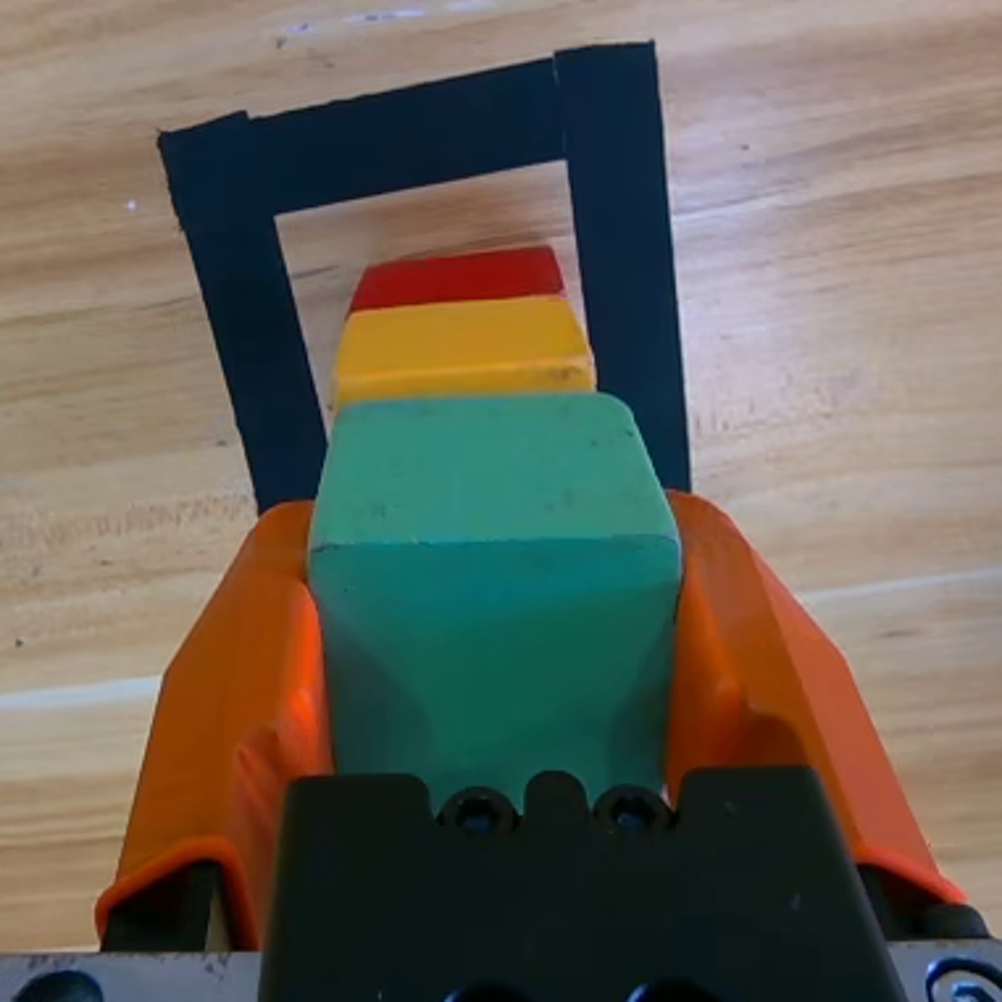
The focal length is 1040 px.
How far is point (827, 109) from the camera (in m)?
0.206
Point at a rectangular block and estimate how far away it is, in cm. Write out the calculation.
Location: (490, 548)
Edges: (320, 606), (678, 590)
Apparent span = sqrt((678 - 320)^2 + (606 - 590)^2) = 358 px
True span ≈ 4.0 cm
Distance = focal length * true span / apparent span = 1040 * 4.0 / 358 = 11.6 cm
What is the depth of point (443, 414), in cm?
13.7
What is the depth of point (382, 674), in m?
0.122
